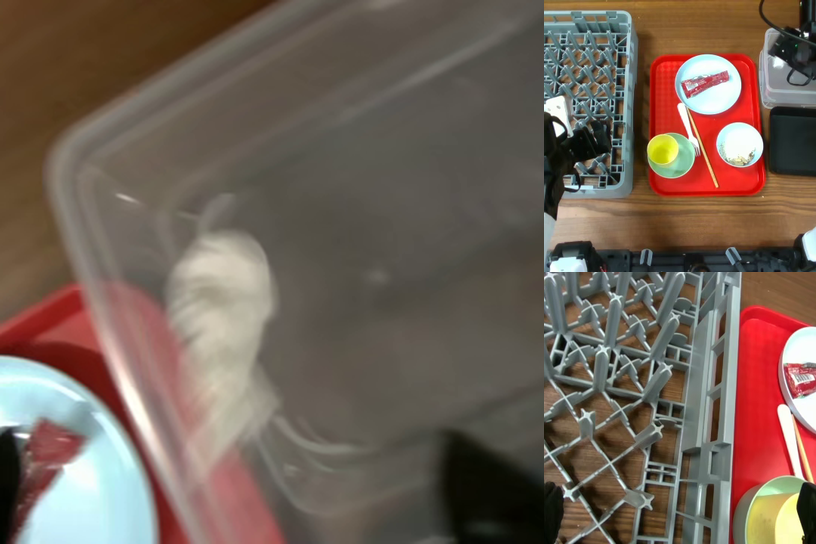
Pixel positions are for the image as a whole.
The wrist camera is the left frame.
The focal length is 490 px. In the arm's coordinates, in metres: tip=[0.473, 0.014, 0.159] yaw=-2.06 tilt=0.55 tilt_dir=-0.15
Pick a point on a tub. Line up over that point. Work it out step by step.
Tub: at (433, 227)
Spot straight below the gripper: (294, 365)
Gap right in the image ≈ 0.069 m
Gap up in the image ≈ 0.070 m
Image right, in the arm's axes = (cos(yaw), sin(yaw)) = (cos(-2.06), sin(-2.06)) = (-0.470, -0.883)
Image up, in the arm's axes = (-sin(yaw), cos(yaw)) = (0.883, -0.470)
Move = gap right × image right + gap up × image up = 0.069 × (-0.470, -0.883) + 0.070 × (0.883, -0.470) = (0.029, -0.094) m
Goal = tip + move = (0.473, 0.014) + (0.029, -0.094) = (0.502, -0.080) m
Length of the move = √(0.029² + (-0.094)²) = 0.098 m
Lined up before moving (within 0.02 m)? 0.098 ≥ 0.02, so no
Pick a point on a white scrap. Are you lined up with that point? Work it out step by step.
White scrap: at (222, 304)
Spot straight below the gripper: (294, 365)
Gap right in the image ≈ -0.037 m
Gap up in the image ≈ 0.030 m
Image right, in the arm's axes = (cos(yaw), sin(yaw)) = (cos(-2.06), sin(-2.06)) = (-0.470, -0.883)
Image up, in the arm's axes = (-sin(yaw), cos(yaw)) = (0.883, -0.470)
Move = gap right × image right + gap up × image up = -0.037 × (-0.470, -0.883) + 0.030 × (0.883, -0.470) = (0.044, 0.019) m
Goal = tip + move = (0.473, 0.014) + (0.044, 0.019) = (0.517, 0.033) m
Length of the move = √(0.044² + 0.019²) = 0.048 m
Lined up (within 0.02 m)? 0.048 ≥ 0.02, so no
